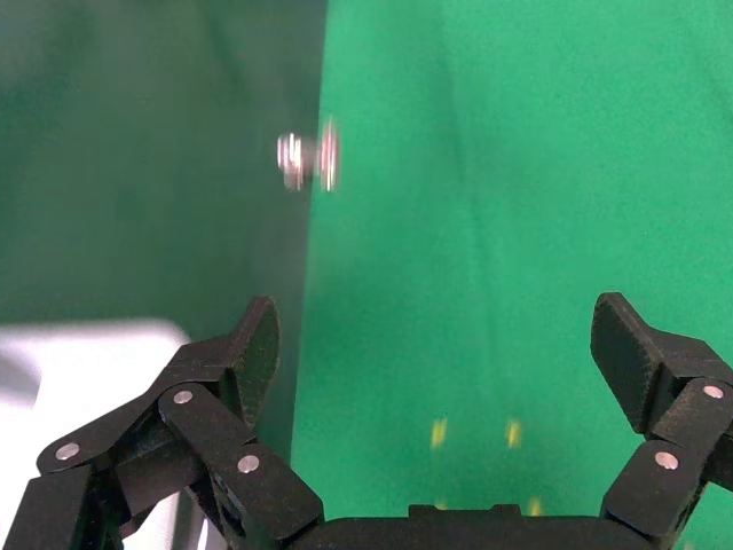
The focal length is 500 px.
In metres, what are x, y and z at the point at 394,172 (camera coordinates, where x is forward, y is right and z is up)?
(0.541, 0.032, 0.111)

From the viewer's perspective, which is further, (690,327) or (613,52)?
(613,52)

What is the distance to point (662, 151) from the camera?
512 mm

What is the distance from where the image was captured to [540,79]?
577 millimetres

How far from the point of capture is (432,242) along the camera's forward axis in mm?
497

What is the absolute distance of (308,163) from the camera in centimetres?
56.5

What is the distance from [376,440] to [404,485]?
0.043 meters

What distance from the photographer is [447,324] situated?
457mm

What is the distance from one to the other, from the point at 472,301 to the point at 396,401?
11.6 cm

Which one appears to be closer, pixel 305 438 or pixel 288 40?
pixel 305 438

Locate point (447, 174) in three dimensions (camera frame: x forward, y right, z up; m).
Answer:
(0.532, 0.087, 0.107)

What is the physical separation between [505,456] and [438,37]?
503 millimetres

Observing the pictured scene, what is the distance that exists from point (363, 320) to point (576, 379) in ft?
0.649

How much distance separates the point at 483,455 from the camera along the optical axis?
0.404 meters

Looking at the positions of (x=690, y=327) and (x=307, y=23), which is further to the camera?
(x=307, y=23)

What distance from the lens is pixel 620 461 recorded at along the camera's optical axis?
387mm

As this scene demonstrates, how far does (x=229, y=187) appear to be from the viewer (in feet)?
1.881

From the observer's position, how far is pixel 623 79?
0.562m

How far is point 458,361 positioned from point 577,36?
1.461 feet

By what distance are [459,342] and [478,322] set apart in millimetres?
25

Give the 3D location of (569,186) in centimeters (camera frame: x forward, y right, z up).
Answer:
(50.7, 21.3, 9.3)
